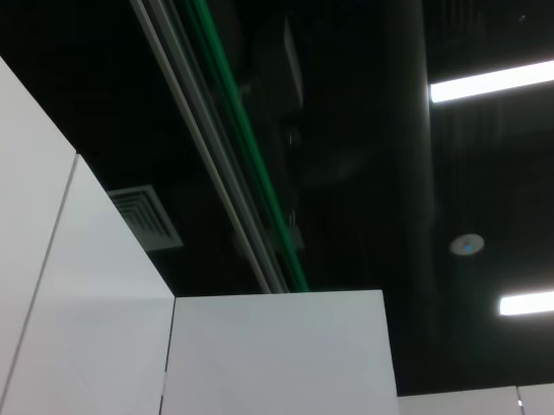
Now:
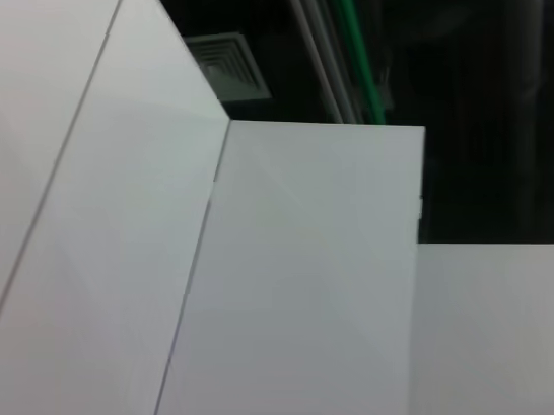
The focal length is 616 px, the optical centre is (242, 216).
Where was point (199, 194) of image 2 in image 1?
[151, 391]
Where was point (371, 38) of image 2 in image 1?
[278, 183]
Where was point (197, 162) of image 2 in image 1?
[147, 354]
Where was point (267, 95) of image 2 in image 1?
[178, 243]
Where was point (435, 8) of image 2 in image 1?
[334, 154]
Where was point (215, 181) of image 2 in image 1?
[166, 370]
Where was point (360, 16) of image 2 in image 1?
[267, 165]
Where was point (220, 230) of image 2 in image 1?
out of view
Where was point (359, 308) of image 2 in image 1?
out of view
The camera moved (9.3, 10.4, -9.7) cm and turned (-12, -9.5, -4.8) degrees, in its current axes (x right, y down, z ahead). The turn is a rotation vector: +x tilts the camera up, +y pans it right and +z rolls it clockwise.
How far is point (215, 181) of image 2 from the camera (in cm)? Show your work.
In image 1: (166, 370)
Lens distortion: small
Without the rotation = (166, 370) rotated by (12, 9.5, 4.8) degrees = (263, 235)
Disparity in y = 235 - 181 = 54 px
Pixels from centre = 235 - 216 = 19 px
Depth = (focal length × move down - pixels from centre × move ahead) / disparity = (616 × 10.4 - 19 × (-9.7)) / 54 = (6406.4 - (-184.3)) / 54 = 6590.7 / 54 = 122.0 cm
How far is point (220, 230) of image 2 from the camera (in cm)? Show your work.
In image 1: out of view, so can't triangulate
Estimated depth ≈ 118.8 cm
